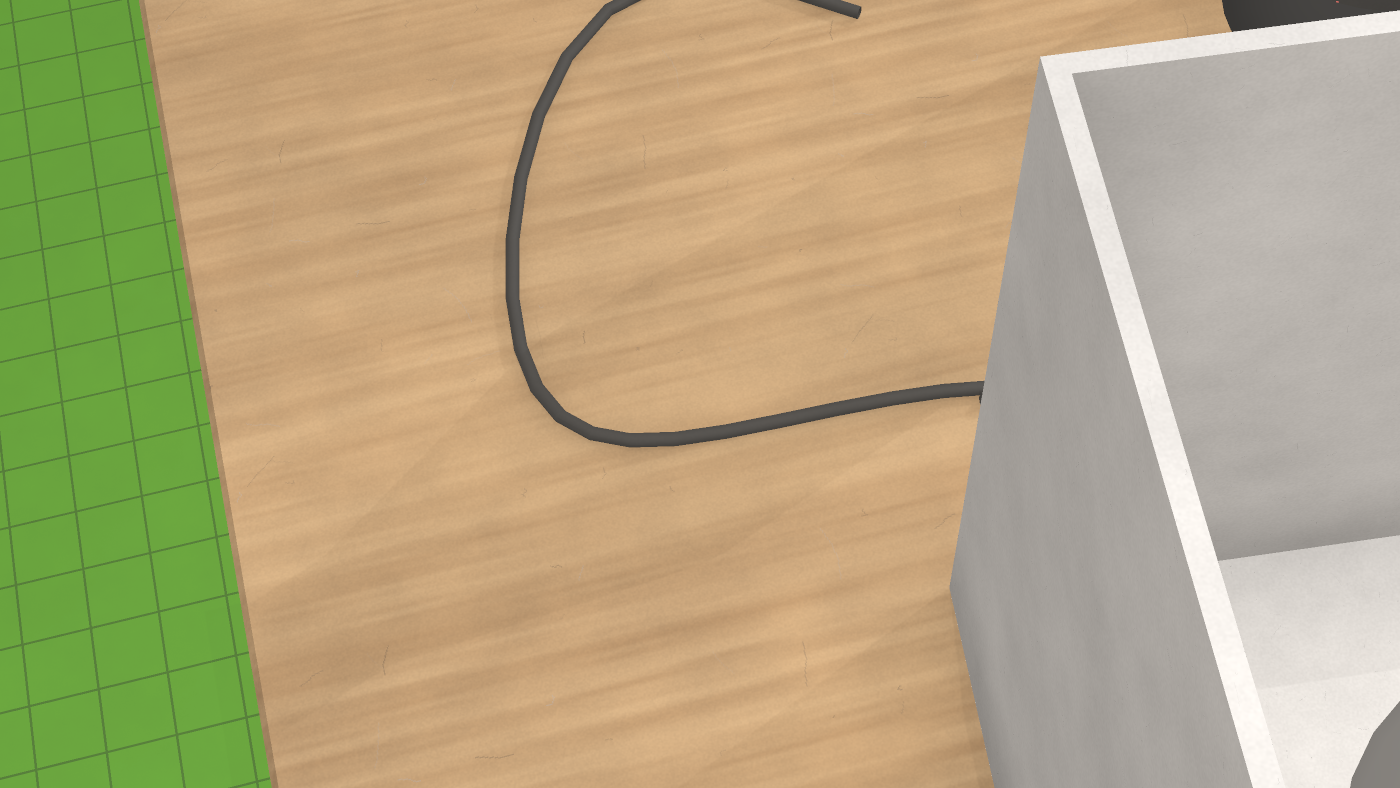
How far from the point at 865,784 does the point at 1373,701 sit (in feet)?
0.44

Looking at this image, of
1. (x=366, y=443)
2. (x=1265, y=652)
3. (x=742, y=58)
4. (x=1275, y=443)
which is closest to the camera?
(x=1275, y=443)

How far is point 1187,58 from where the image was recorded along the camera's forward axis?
1.283 ft

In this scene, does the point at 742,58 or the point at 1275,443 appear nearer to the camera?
the point at 1275,443

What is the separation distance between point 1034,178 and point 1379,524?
215 millimetres

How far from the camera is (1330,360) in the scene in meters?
0.49

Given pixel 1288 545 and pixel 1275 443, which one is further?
pixel 1288 545

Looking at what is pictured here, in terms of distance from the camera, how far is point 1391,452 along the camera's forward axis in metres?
0.54

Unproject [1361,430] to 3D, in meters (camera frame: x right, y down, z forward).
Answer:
(0.161, 0.009, 0.526)

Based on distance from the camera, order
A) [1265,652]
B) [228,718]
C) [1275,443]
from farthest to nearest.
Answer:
[228,718]
[1265,652]
[1275,443]

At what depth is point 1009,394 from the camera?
0.46 metres

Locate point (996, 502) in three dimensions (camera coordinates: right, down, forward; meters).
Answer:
(0.068, 0.025, 0.495)

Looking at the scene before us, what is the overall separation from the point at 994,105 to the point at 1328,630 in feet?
0.64

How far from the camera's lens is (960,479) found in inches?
23.53

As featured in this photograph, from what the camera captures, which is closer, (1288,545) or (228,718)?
(1288,545)

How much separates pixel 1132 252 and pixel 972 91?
9.18 inches

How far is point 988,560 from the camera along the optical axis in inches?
20.30

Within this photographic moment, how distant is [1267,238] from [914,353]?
183 mm

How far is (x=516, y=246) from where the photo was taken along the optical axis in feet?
2.09

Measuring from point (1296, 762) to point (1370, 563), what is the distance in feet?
0.20

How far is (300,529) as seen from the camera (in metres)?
0.59

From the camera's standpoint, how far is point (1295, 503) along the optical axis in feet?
1.82

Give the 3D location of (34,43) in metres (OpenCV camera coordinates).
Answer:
(-0.484, -0.255, 1.571)
